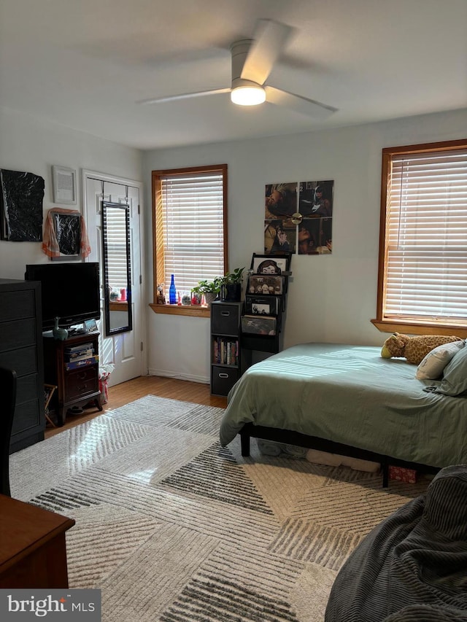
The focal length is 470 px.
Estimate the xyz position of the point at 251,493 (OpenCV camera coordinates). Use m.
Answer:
(0.11, 1.11, 2.85)

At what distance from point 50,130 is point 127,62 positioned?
5.38 feet

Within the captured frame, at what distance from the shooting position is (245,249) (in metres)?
4.83

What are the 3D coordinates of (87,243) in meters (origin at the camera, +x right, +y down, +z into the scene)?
(-1.40, -0.64, 4.46)

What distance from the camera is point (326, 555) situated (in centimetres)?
227

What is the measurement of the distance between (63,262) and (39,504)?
228 centimetres

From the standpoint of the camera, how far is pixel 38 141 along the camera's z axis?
13.1ft

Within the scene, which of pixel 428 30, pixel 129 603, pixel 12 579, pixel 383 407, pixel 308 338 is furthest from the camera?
pixel 308 338

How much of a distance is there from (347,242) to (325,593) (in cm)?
305

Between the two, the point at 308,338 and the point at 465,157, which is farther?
the point at 308,338

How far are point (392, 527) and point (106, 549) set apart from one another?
1.42 meters

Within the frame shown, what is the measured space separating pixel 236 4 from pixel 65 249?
2764 mm

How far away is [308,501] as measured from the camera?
2768 millimetres

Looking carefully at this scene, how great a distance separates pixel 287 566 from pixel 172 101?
3118 mm

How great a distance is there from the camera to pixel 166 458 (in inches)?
130

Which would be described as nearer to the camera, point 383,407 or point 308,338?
point 383,407

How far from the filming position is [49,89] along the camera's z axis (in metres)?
3.25

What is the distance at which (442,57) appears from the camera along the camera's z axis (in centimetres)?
270

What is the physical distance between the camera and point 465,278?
153 inches

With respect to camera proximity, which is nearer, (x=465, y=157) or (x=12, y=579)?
(x=12, y=579)

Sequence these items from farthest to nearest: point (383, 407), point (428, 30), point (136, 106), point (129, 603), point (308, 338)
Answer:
point (308, 338) → point (136, 106) → point (383, 407) → point (428, 30) → point (129, 603)

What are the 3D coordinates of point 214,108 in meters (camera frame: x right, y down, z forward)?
(-0.14, -1.58, 3.63)

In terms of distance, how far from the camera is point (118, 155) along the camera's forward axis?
490cm
